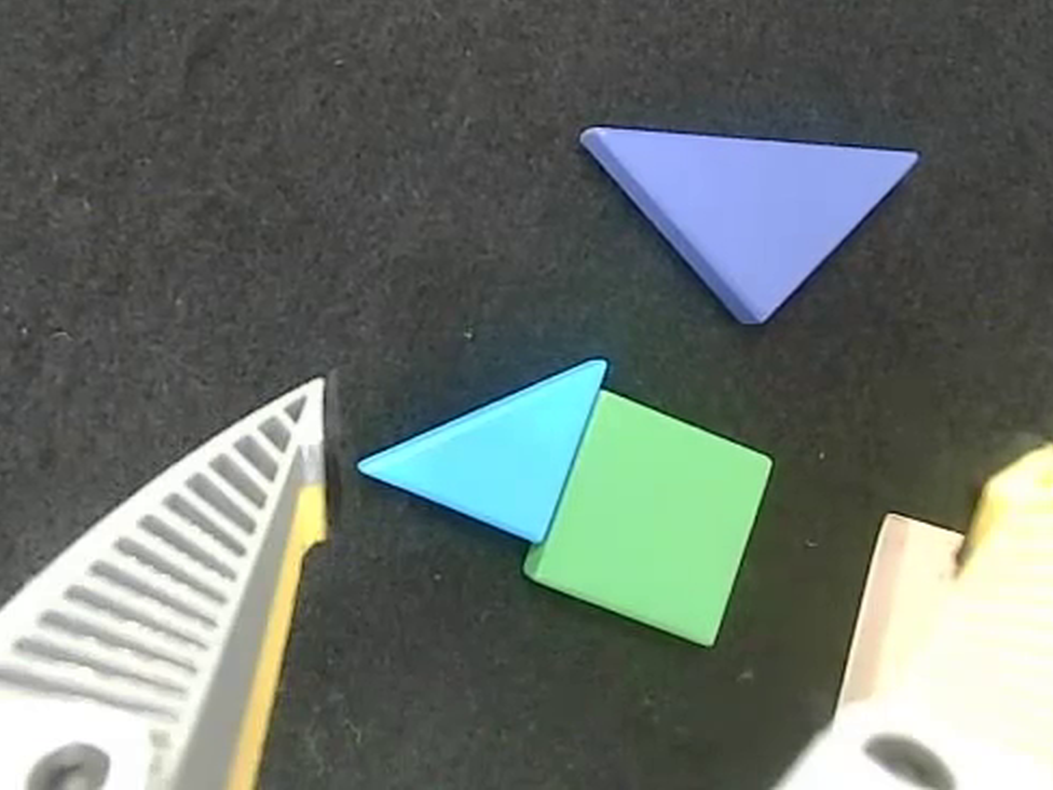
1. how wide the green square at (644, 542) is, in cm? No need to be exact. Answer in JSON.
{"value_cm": 3}
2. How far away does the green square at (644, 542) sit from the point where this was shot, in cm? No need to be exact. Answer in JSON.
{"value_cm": 17}
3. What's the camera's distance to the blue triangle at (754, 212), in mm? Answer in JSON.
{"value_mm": 178}
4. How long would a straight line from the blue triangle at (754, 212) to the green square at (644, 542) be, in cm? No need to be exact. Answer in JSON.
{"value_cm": 6}
